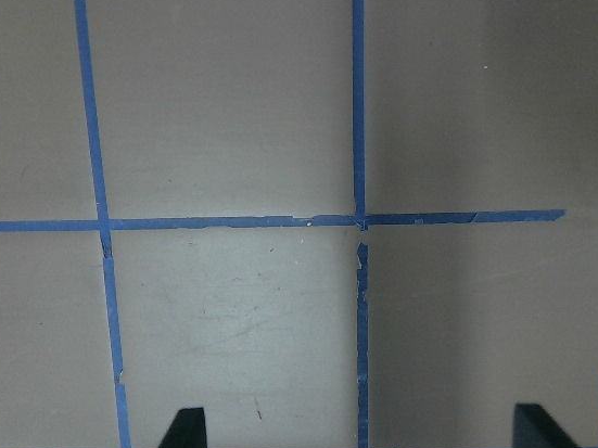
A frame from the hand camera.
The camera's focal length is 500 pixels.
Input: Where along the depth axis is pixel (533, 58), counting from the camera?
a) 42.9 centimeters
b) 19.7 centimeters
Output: a
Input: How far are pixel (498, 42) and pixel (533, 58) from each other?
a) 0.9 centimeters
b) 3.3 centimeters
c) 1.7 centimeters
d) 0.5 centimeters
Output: b
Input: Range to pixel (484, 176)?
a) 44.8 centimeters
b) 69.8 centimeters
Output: a
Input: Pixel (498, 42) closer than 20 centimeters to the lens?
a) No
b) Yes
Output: a
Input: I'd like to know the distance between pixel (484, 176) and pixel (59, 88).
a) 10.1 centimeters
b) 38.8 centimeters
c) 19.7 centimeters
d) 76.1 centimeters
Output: b
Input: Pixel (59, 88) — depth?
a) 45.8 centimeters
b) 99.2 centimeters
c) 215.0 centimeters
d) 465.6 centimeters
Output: a
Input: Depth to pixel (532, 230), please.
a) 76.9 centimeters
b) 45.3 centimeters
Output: b
